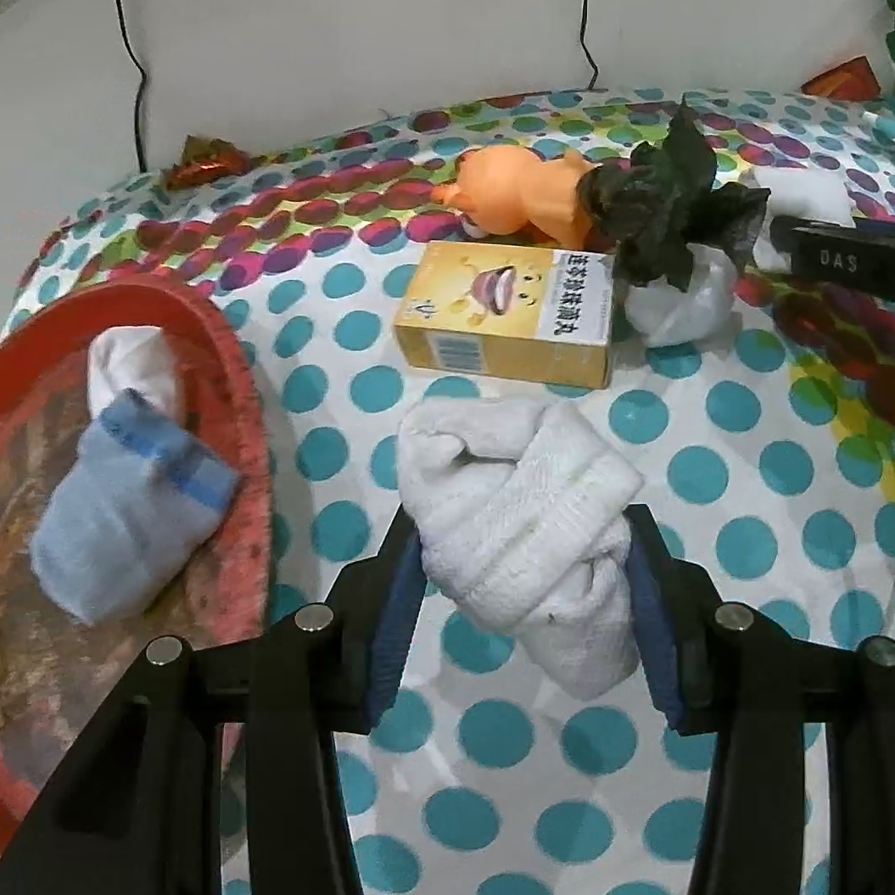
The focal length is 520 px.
<question>Can you tell me which is farther away, the orange toy at x=506, y=189 or the yellow box at x=510, y=311? Use a full sentence.</question>
<answer>Of the orange toy at x=506, y=189 and the yellow box at x=510, y=311, the one farther from the camera is the orange toy.</answer>
<question>How far does the yellow box at x=510, y=311 extend at its longest? Use a full sentence.</question>
<answer>Measured along its longest side, the yellow box at x=510, y=311 is about 3.3 inches.</answer>
<question>The yellow box at x=510, y=311 — how wide is it in reality? Use a full sentence.</question>
<answer>Side to side, the width of the yellow box at x=510, y=311 is about 2.3 inches.</answer>
<question>For this image, determine the depth of the light blue sock at x=147, y=491. Use a full sentence.</question>
<answer>The distance from the camera to the light blue sock at x=147, y=491 is 6.1 inches.</answer>
